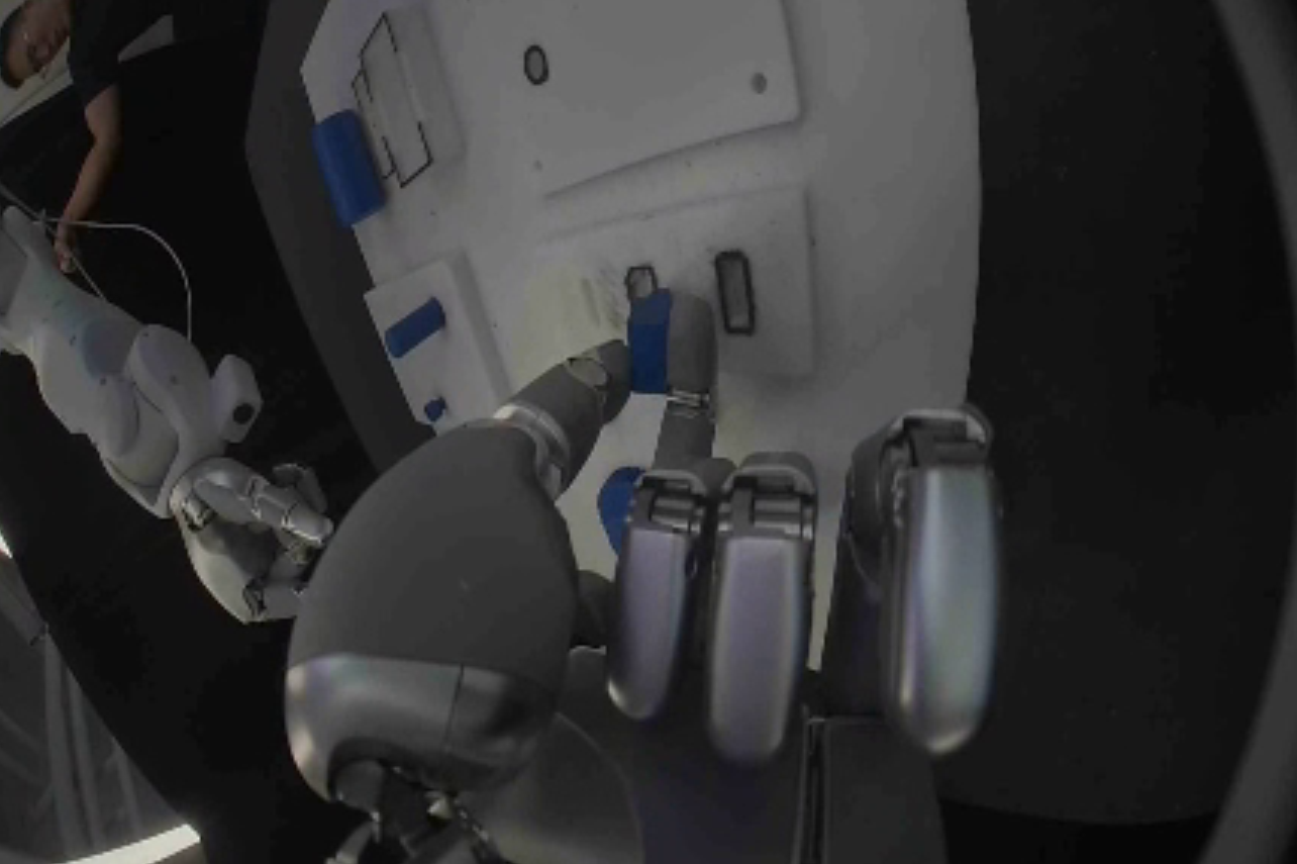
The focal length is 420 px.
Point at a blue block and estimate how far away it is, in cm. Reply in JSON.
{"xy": [340, 144], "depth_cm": 22.2}
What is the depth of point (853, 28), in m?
0.080
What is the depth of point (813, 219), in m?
0.113
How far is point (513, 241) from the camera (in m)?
0.202
